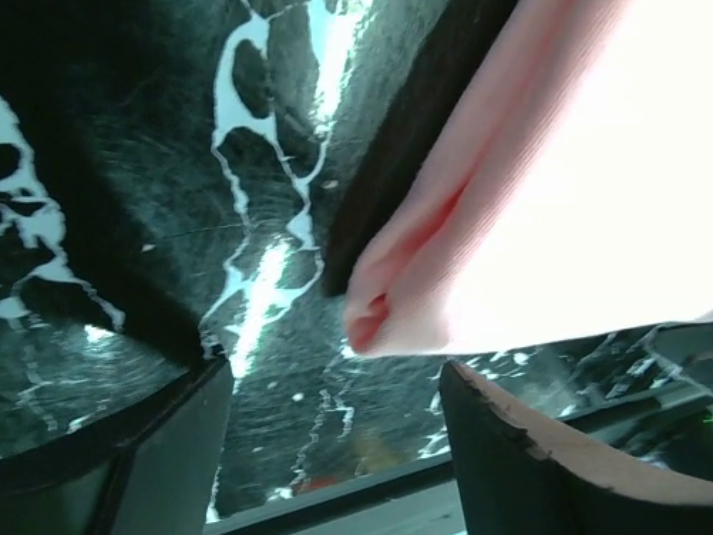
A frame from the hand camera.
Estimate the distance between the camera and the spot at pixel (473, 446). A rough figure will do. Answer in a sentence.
The spot at pixel (473, 446) has a depth from the camera of 4 inches.
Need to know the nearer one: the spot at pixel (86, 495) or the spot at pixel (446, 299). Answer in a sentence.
Out of the spot at pixel (86, 495) and the spot at pixel (446, 299), closest to the camera is the spot at pixel (86, 495).
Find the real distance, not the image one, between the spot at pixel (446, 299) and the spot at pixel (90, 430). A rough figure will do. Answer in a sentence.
The distance of the spot at pixel (446, 299) from the spot at pixel (90, 430) is about 3 inches.
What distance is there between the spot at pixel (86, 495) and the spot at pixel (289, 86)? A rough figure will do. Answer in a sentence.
Going straight from the spot at pixel (86, 495) to the spot at pixel (289, 86) covers 3 inches.
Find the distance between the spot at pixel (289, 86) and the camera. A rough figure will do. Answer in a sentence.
The range from the camera to the spot at pixel (289, 86) is 4 inches.
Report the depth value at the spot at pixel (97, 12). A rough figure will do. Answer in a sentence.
The spot at pixel (97, 12) is at a depth of 3 inches.
